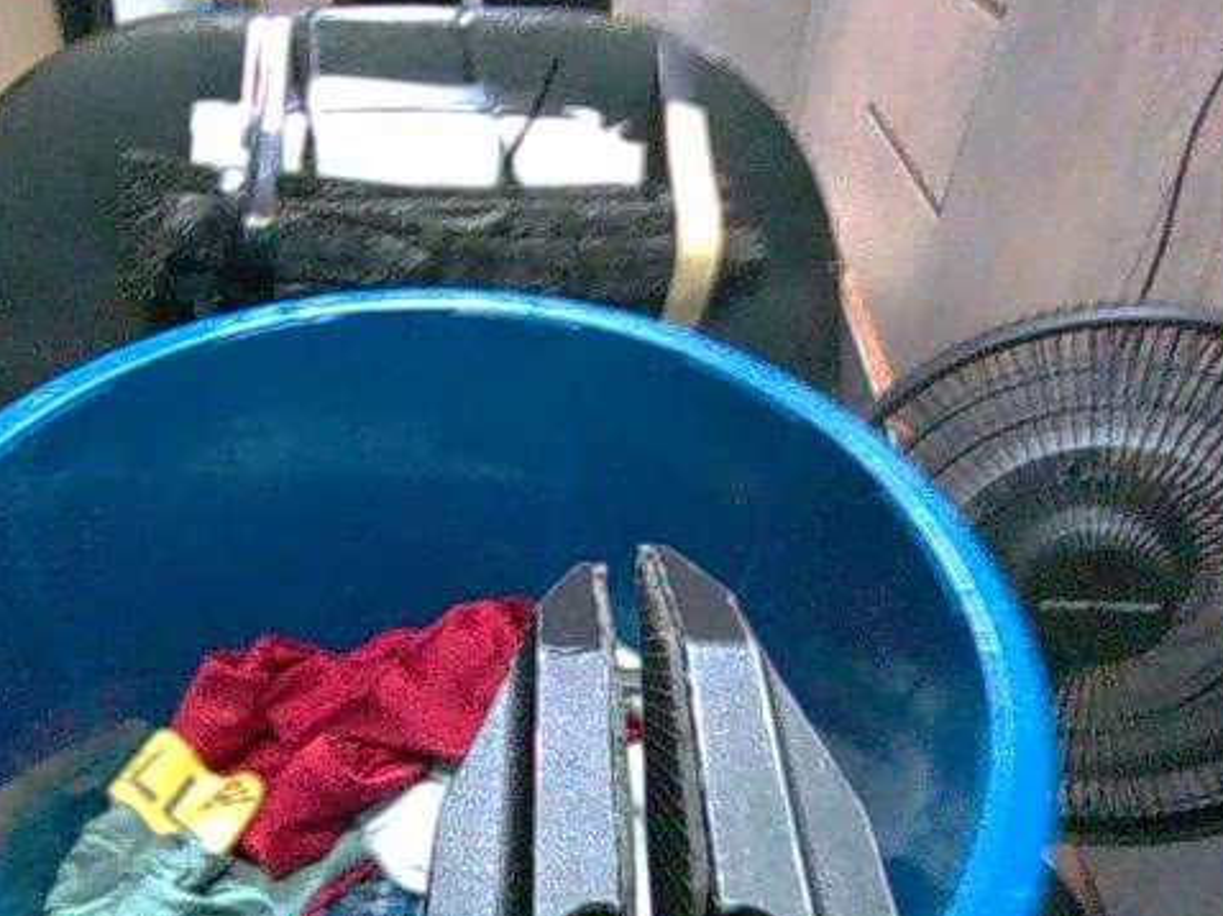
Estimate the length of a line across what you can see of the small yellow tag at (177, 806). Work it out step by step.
Real size: about 3.1 cm
Edges: (162, 835), (201, 763)
Apparent size = sqrt((201 - 162)^2 + (835 - 763)^2) = 82 px
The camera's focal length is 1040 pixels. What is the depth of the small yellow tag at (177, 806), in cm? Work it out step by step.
Distance from the camera = focal length * real size / apparent size = 1040 * 3.1 / 82 = 39.3 cm
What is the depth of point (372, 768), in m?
0.379
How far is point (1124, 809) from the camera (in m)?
0.605
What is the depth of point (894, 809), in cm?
28.3
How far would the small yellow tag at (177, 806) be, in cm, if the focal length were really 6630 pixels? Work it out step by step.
Distance from the camera = focal length * real size / apparent size = 6630 * 3.1 / 82 = 250.6 cm
